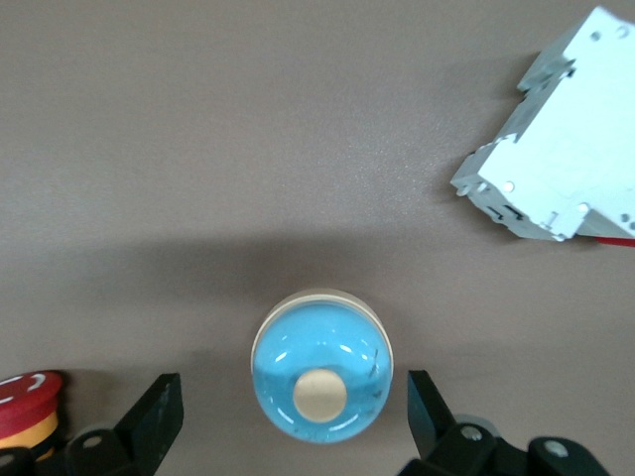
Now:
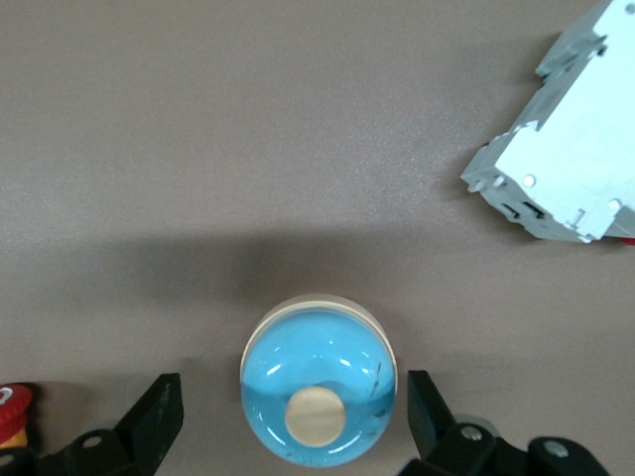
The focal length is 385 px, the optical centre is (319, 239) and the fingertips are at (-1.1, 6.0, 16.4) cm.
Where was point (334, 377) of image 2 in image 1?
[336, 361]
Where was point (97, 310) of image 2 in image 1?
[120, 304]
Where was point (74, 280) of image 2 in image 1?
[99, 276]
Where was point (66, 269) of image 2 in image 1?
[92, 266]
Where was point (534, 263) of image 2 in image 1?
[517, 260]
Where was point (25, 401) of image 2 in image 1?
[55, 386]
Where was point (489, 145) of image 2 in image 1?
[475, 153]
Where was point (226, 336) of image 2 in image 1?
[238, 326]
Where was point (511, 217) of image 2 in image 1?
[496, 218]
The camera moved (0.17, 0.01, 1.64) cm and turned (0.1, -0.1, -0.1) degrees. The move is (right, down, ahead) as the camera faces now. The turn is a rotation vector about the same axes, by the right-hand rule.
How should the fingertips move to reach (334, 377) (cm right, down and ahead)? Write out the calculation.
Match in image 1: (336, 361)
Lens distortion: small
Corrected for the turn = (336, 361) rotated by (-0.1, 0.1, 0.1) degrees = (336, 362)
Disparity in y = 362 − 377 = -15 px
Pixels from centre = 362 − 239 = 123 px
Depth = (focal length × move down − pixels from centre × move ahead) ÷ disparity = (385 × 0.01 − 123 × 1.64) ÷ (-15) = (3.85 − 201.72) ÷ (-15) = -197.87 ÷ (-15) = 13.2 cm
Right of the camera = (x − centre x) × depth ÷ focal length = (334 − 319) × 13.2 ÷ 385 = 0.5 cm
Down from the camera = (y − centre y) × depth ÷ focal length = (377 − 239) × 13.2 ÷ 385 = 4.7 cm
From the fingertips = (right, down, depth) − fingertips = (0.5, 4.7, 13.2) − (-1.1, 6.0, 16.4) = (1.6, -1.3, -3.2) cm
Is that point where the fingertips would close? maybe
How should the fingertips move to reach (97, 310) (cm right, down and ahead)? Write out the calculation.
Match in image 1: (120, 304)
Lens distortion: small
Corrected for the turn = (120, 304) rotated by (-0.1, 0.1, 0.1) degrees = (121, 304)
Disparity in x = 121 − 97 = 24 px
Pixels from centre = 121 − 319 = -198 px
Depth = (focal length × move right − pixels from centre × move ahead) ÷ disparity = (385 × 0.17 − (-198) × 1.64) ÷ 24 = (65.45 − (-324.72)) ÷ 24 = 390.17 ÷ 24 = 16.3 cm
Right of the camera = (x − centre x) × depth ÷ focal length = (97 − 319) × 16.3 ÷ 385 = -9.4 cm
Down from the camera = (y − centre y) × depth ÷ focal length = (310 − 239) × 16.3 ÷ 385 = 3.0 cm
From the fingertips = (right, down, depth) − fingertips = (-9.4, 3.0, 16.3) − (-1.1, 6.0, 16.4) = (-8.3, -3.0, -0.1) cm
Is that point where the fingertips would close? no
